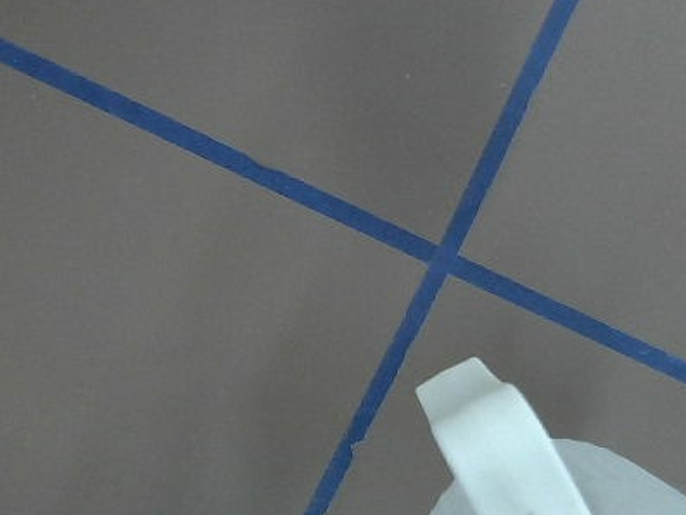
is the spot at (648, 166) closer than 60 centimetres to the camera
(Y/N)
Y
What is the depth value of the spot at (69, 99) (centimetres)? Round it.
37 centimetres
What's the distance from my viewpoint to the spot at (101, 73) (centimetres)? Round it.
37 centimetres
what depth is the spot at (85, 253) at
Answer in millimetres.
380 millimetres
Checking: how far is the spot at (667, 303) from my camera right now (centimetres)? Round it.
38 centimetres
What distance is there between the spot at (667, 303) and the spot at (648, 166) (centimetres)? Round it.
7 centimetres
